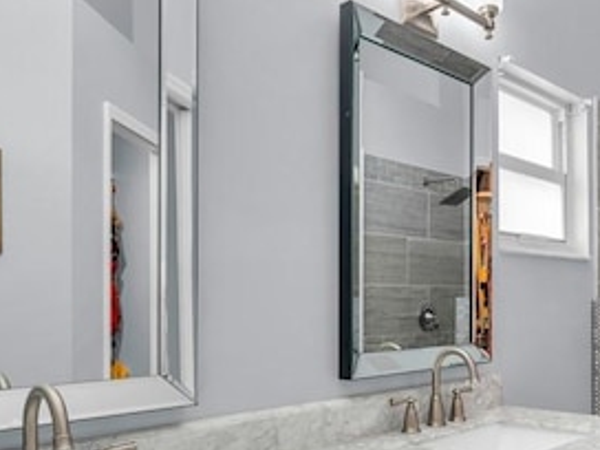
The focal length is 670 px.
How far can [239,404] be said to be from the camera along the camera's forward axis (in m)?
1.41

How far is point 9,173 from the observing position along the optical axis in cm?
116

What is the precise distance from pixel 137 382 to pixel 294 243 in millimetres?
484

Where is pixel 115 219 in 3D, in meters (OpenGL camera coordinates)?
(-0.33, 0.00, -1.28)

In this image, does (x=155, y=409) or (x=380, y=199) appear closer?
(x=155, y=409)

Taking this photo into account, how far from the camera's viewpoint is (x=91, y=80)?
128 cm

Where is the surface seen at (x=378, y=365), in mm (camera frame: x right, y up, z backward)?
(206, -363, -1681)

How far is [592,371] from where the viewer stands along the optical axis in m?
2.50

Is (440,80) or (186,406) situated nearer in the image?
(186,406)

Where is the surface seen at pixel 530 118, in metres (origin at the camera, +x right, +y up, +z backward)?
(0.90, 0.41, -2.55)

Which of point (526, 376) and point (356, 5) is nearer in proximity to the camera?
point (356, 5)

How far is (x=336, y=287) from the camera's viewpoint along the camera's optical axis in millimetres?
1642

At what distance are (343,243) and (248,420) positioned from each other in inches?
19.7

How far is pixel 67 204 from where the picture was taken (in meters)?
1.22

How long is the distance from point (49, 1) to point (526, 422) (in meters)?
1.51

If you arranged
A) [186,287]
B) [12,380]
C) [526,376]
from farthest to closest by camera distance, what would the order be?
[526,376], [186,287], [12,380]

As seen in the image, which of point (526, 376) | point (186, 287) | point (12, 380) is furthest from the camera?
point (526, 376)

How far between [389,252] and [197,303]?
0.60m

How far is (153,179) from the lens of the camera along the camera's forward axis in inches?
52.4

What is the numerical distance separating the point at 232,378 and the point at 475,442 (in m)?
0.75

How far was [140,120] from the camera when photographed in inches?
52.3

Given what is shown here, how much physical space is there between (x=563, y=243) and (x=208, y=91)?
1629 millimetres

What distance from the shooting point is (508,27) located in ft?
7.47
